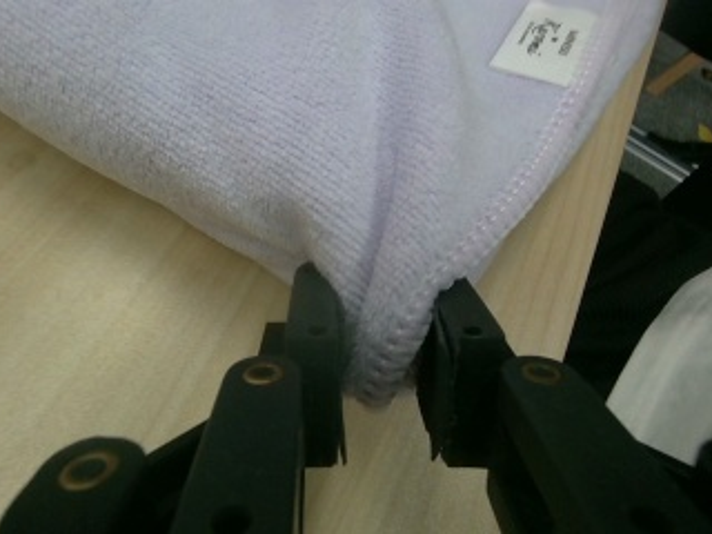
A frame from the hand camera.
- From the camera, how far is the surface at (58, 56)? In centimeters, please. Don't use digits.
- nine centimetres
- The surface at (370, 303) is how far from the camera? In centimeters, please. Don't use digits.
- nine centimetres
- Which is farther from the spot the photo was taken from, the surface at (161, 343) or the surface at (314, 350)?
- the surface at (161, 343)
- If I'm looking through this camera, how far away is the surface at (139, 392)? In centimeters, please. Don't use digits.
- eleven centimetres
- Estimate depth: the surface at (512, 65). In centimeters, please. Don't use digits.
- fourteen centimetres
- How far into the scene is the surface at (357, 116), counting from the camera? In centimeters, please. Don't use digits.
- ten centimetres
